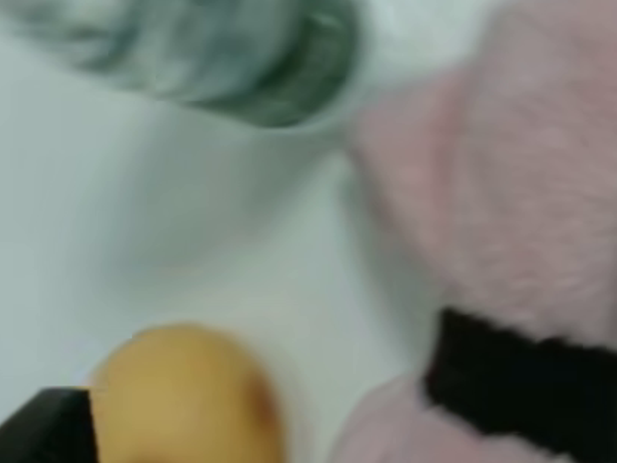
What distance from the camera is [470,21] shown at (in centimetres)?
30.0

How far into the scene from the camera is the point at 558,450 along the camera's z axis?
21.8 cm

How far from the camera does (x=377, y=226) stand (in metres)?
0.318

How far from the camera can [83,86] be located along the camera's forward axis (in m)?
0.365

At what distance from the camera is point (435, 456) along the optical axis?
227mm

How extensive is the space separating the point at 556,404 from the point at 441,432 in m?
0.030

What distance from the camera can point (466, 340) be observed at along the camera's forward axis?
228mm

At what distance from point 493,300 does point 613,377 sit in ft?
0.110

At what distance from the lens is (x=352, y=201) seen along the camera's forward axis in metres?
0.321

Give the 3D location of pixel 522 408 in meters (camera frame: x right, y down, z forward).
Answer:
(0.052, 0.043, 0.221)

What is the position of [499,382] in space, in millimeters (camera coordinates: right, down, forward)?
(47, 37, 223)

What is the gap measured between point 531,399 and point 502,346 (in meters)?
0.014

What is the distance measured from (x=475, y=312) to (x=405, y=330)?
8.7 centimetres

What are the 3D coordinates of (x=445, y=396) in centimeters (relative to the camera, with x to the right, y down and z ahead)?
(3.5, 4.2, 23.0)

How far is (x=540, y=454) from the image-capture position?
0.717 ft

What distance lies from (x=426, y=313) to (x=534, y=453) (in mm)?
95

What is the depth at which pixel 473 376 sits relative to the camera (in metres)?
0.226
